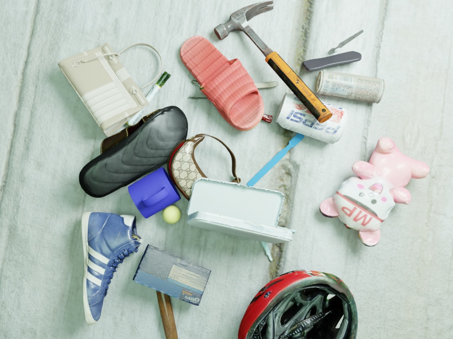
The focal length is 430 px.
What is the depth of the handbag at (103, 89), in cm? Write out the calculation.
Opposite edges: (82, 102), (158, 51)
Physical size across the line of sight ≈ 19.9 cm
Size in the image = √((158 - 82)² + (102 - 51)²) = 92 px
Distance from the camera = focal length · physical size / size in the image = 430 · 19.9 / 92 = 93.0 cm
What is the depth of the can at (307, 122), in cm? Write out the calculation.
Opposite edges: (280, 106), (344, 127)
Physical size across the line of sight ≈ 14.3 cm
Size in the image = √((344 - 280)² + (127 - 106)²) = 67 px
Distance from the camera = focal length · physical size / size in the image = 430 · 14.3 / 67 = 91.8 cm
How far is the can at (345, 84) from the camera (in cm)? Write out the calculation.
Opposite edges: (316, 81), (383, 91)
Physical size across the line of sight ≈ 14.6 cm
Size in the image = √((383 - 316)² + (91 - 81)²) = 68 px
Distance from the camera = focal length · physical size / size in the image = 430 · 14.6 / 68 = 92.3 cm
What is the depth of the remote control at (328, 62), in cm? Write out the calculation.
Opposite edges: (303, 67), (361, 54)
Physical size across the line of sight ≈ 12.7 cm
Size in the image = √((361 - 303)² + (67 - 54)²) = 59 px
Distance from the camera = focal length · physical size / size in the image = 430 · 12.7 / 59 = 92.6 cm
